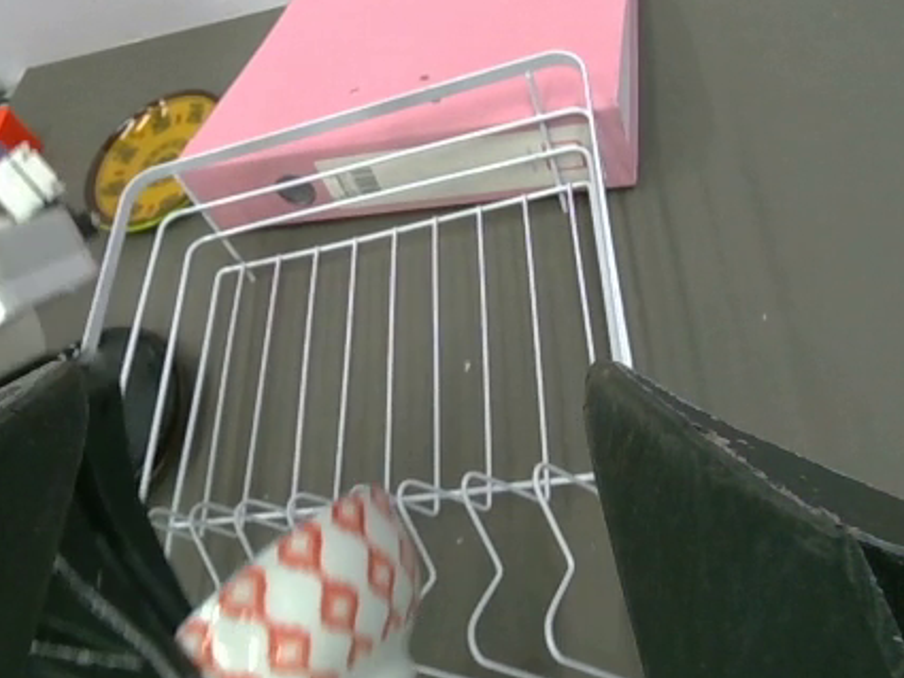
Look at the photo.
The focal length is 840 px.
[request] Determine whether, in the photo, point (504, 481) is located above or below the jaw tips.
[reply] below
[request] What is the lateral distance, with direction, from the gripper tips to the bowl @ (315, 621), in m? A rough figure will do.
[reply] 0.01 left
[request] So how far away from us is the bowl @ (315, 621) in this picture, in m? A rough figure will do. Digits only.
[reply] 0.26
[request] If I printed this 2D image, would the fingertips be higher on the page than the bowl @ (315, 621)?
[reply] yes
